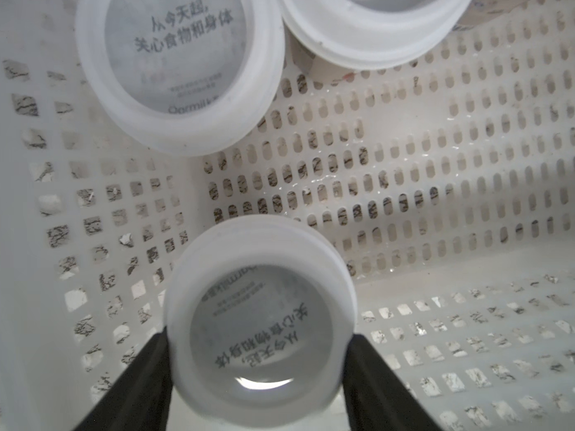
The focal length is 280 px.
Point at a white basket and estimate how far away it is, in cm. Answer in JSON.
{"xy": [431, 162], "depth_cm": 17.0}
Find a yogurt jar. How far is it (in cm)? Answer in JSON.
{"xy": [181, 31], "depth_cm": 8.9}
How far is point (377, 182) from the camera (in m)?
0.171
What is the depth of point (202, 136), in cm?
9.3
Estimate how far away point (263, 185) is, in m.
0.172
